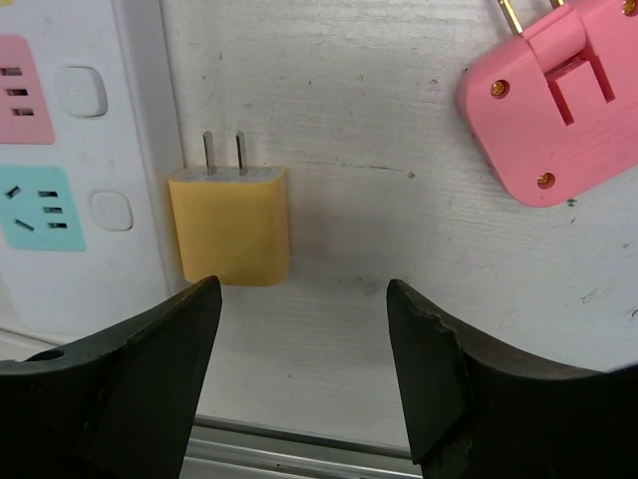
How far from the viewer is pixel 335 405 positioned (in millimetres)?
214

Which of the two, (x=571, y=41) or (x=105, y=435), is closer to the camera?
(x=105, y=435)

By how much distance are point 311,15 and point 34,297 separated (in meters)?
0.16

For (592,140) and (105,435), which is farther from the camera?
(592,140)

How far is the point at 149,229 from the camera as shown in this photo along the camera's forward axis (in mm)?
147

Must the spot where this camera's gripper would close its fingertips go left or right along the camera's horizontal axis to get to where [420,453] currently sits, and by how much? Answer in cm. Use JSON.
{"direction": "right", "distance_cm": 3.3}

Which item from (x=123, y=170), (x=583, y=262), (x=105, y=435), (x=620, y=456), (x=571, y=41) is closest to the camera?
(x=620, y=456)

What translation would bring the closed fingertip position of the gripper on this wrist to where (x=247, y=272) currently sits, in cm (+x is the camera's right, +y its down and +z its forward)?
(-2.2, -0.6, 0.7)

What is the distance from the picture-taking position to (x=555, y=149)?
0.13m

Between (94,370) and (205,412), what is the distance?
18.1 cm

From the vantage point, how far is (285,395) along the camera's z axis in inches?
8.46

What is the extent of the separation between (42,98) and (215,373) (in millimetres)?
151

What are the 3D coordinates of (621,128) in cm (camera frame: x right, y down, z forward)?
(9.8, -3.8, 12.5)

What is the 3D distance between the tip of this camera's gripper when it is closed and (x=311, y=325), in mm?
49

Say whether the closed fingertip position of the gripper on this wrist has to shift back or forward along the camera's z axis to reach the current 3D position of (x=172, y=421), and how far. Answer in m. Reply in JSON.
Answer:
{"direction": "back", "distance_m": 0.046}

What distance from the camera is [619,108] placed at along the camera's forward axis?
12.2cm

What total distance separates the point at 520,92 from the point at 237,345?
0.552ft

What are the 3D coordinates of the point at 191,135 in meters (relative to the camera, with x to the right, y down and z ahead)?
(-0.052, -0.045, 0.160)

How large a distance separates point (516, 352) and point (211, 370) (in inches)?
6.77

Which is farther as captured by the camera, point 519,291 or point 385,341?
point 385,341

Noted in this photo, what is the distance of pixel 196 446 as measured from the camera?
0.25 meters

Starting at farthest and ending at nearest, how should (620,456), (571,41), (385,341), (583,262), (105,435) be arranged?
(385,341), (583,262), (571,41), (105,435), (620,456)

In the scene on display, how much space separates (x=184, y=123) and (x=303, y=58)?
0.06 meters

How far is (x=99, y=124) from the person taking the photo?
0.433 feet

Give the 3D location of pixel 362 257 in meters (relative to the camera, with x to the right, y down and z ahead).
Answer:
(0.019, 0.006, 0.174)

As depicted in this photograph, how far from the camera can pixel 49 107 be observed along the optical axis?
0.13 meters

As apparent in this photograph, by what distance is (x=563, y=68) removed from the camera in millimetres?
126
